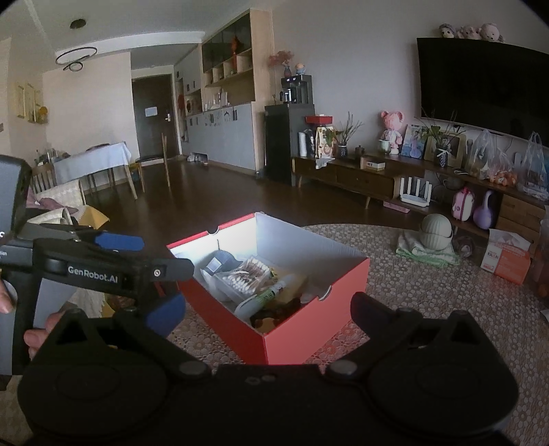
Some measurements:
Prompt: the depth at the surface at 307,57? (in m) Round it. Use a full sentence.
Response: From the look of it, the surface at 307,57 is 2.3 m from the camera.

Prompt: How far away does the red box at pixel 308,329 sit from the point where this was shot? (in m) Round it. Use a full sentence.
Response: The z-distance from the camera to the red box at pixel 308,329 is 0.3 m.

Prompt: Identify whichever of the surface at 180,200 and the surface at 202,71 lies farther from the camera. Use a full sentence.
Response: For the surface at 180,200 versus the surface at 202,71, the deeper object is the surface at 202,71.

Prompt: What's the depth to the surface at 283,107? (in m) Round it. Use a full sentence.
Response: The surface at 283,107 has a depth from the camera of 2.4 m.

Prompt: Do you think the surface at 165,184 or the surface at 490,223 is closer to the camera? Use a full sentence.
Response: Of the surface at 165,184 and the surface at 490,223, nearest the camera position is the surface at 490,223.

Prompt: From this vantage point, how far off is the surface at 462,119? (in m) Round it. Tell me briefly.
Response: The depth of the surface at 462,119 is 1.3 m.

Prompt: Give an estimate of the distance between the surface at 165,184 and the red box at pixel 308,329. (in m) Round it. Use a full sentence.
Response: Measured point to point, the surface at 165,184 and the red box at pixel 308,329 are 3.6 m apart.

